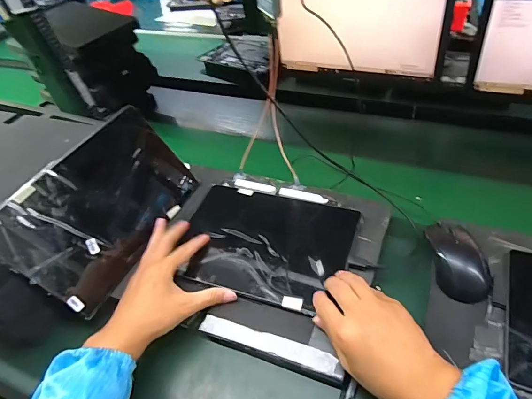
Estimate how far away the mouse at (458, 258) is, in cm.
46.1
